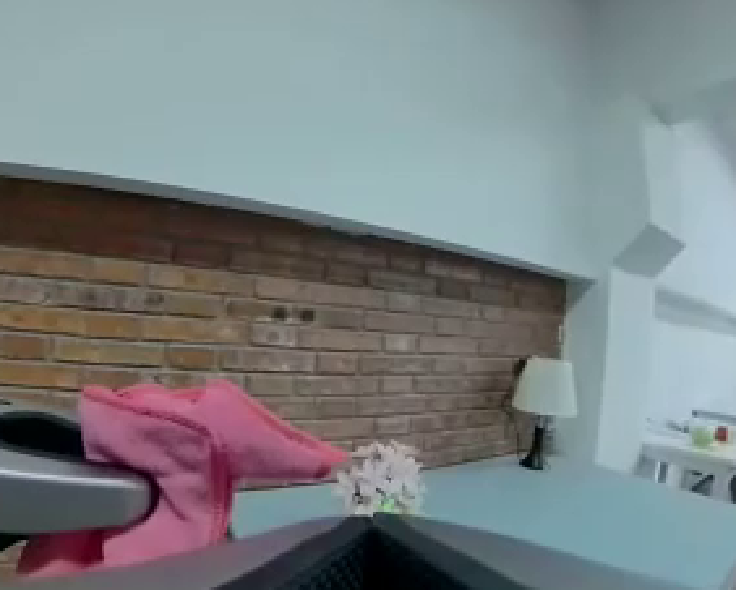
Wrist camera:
<question>Between point (x=510, y=458) and point (x=705, y=306), which is at greater depth?</question>
<answer>point (x=705, y=306)</answer>
<question>is the cloth at (x=181, y=447) further away than 37 cm from cam
Write 1 for yes and 0 for no.</question>
<answer>0</answer>
<question>Is point (x=682, y=223) further away from the camera than point (x=165, y=319)? Write 1 for yes and 0 for no.</question>
<answer>1</answer>
<question>What's the distance between point (x=510, y=131) and point (x=510, y=458)?</question>
<answer>106 cm</answer>
<question>Would you say point (x=510, y=131) is behind point (x=612, y=74), depth-wise, from the camera's view? Write 1 for yes and 0 for no.</question>
<answer>0</answer>
<question>what is distance of point (x=544, y=95) to the camera</question>
<answer>122 cm</answer>
<question>How far does the cloth at (x=181, y=447) sit from point (x=705, y=306)?</question>
<answer>279 cm</answer>
<question>Length of the straight line joining point (x=165, y=319) and point (x=682, y=223)?</question>
<answer>178 cm</answer>
